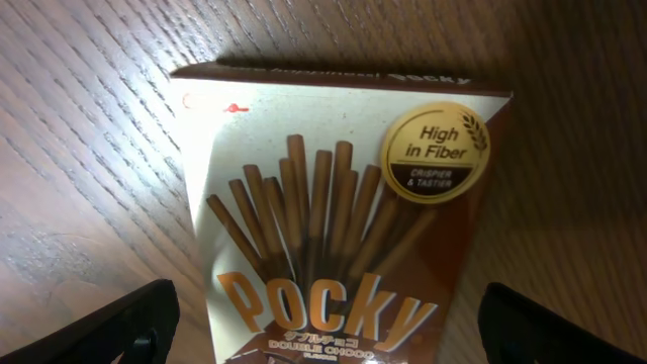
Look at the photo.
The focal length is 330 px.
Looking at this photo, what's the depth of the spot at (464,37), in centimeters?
It's 8.7 centimeters away.
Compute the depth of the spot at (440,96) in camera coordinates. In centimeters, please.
I'd estimate 7.0 centimeters.
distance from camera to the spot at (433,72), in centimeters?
Estimated at 9.2 centimeters.
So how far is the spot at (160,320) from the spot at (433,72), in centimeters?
About 10.1 centimeters, straight-line.
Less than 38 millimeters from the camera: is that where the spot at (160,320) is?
no
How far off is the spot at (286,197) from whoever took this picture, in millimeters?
82 millimeters, roughly.
